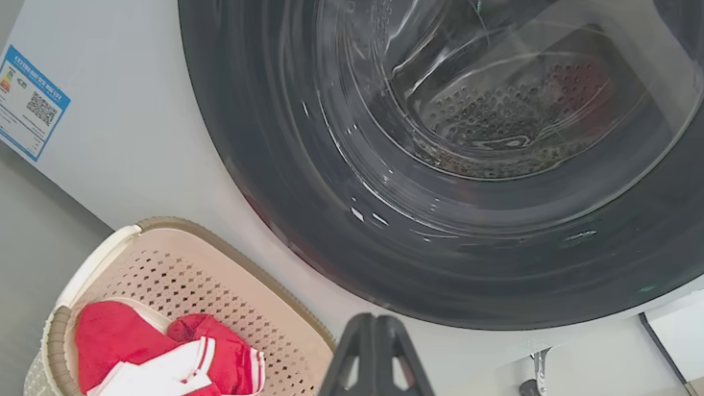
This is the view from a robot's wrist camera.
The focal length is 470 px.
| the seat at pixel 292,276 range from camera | No seat visible. |
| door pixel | 540,274 |
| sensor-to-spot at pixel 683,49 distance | 31.9 centimetres. |
